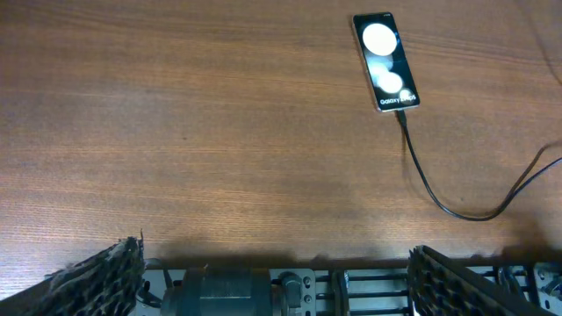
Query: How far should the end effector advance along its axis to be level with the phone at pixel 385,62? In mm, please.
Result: about 392 millimeters
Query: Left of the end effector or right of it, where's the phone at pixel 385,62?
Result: right
